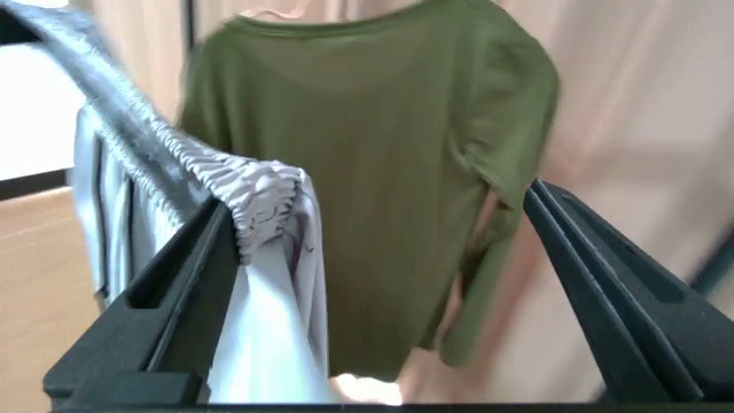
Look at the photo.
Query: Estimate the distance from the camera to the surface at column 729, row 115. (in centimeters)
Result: 42.2
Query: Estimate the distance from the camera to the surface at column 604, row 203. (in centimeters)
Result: 52.6
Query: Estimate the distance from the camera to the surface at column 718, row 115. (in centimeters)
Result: 42.6
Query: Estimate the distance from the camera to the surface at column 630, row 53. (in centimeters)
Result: 43.6
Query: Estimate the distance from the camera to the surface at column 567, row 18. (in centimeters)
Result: 44.9
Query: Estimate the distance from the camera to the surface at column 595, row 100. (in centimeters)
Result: 47.5
